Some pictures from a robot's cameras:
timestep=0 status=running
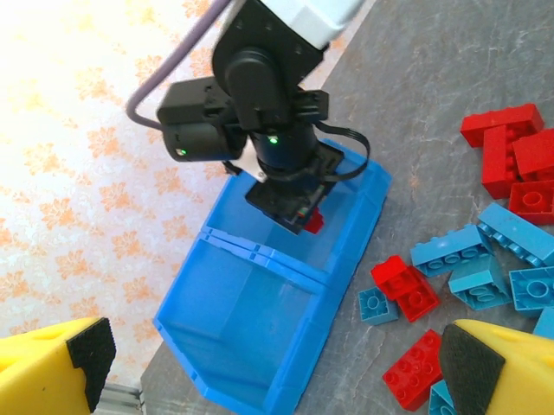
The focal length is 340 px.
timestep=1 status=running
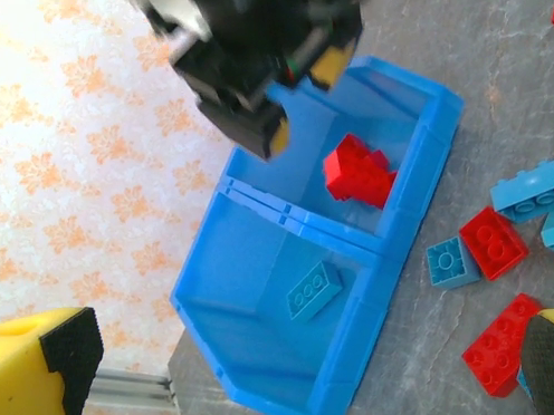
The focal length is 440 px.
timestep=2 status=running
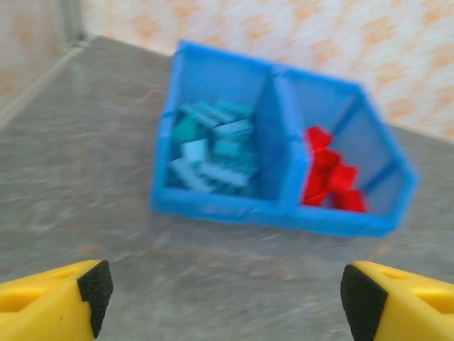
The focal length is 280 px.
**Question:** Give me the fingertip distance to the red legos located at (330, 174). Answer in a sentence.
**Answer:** It's 36.0 cm.

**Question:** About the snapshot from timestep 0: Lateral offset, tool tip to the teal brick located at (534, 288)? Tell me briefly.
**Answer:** Roughly 19.5 cm right.

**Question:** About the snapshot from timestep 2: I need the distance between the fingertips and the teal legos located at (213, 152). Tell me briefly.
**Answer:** 30.5 cm, roughly.

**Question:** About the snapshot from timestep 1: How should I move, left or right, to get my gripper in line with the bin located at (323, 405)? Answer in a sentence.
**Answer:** I'd say right.

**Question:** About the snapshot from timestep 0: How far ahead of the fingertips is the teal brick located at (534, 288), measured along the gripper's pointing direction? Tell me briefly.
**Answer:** About 13.7 cm, forward only.

